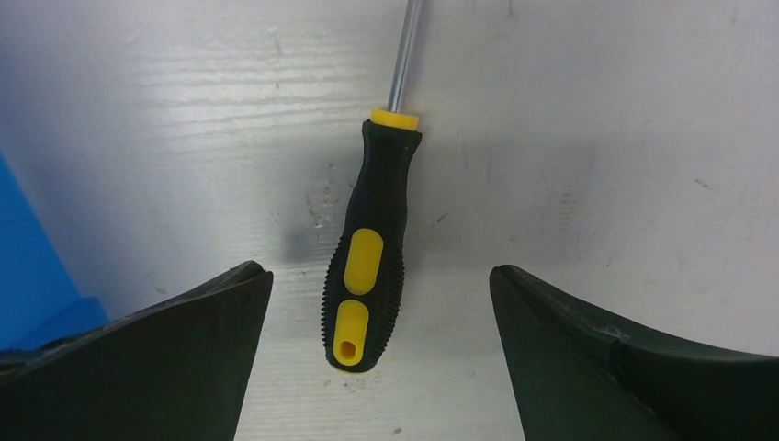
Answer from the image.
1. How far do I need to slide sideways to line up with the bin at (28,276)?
left: 0.135 m
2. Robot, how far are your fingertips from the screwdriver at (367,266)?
0.009 m
